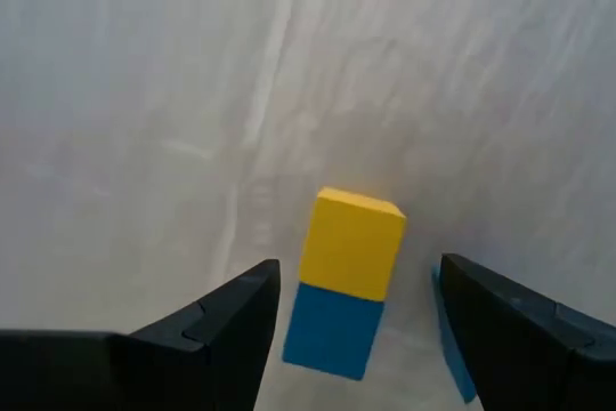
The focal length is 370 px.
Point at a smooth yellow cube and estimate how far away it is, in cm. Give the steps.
Position in the image: (353, 242)
Opposite edges: (308, 232), (395, 255)
Size in pixels = √((395 − 308)² + (255 − 232)²) = 90 px
True size ≈ 2.7 cm
Depth = focal length × true size ÷ size in pixels = 370 × 2.7 ÷ 90 = 11.1 cm
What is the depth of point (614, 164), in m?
0.132
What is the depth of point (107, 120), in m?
0.146
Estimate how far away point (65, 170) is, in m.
0.151
